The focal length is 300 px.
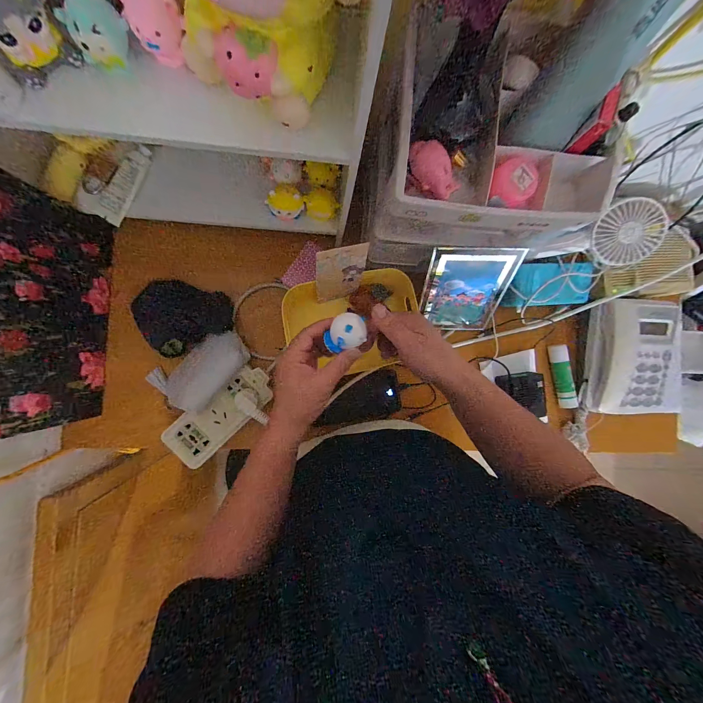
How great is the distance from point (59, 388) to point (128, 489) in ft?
1.038

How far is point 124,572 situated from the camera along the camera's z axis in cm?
57.3

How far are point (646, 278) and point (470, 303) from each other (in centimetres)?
31.3

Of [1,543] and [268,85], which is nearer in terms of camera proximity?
[268,85]

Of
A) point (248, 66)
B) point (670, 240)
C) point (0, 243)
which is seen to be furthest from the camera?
point (670, 240)

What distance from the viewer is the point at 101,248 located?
457 millimetres

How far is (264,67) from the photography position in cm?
22.6

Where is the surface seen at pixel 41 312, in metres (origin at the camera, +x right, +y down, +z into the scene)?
(-0.387, -0.049, 0.373)

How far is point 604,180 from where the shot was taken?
0.314 meters

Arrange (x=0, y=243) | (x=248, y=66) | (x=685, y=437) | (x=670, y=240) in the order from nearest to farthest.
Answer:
(x=248, y=66), (x=0, y=243), (x=670, y=240), (x=685, y=437)

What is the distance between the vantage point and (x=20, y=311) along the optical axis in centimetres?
34.9

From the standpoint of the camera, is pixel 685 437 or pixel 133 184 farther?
pixel 685 437

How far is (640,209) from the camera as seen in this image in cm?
43.1

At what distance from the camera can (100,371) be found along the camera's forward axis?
0.460 m

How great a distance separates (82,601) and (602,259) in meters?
1.012

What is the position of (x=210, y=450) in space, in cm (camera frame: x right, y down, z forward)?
(-21.8, 15.4, 46.2)

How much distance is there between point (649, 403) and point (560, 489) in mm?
416

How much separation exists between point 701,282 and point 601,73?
53.4cm

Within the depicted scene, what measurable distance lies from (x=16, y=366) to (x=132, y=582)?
0.497 m

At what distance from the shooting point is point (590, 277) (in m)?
0.492

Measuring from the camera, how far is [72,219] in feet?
1.352

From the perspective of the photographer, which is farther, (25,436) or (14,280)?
(25,436)

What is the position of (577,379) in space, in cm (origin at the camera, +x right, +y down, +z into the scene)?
(41.1, 5.1, 54.3)
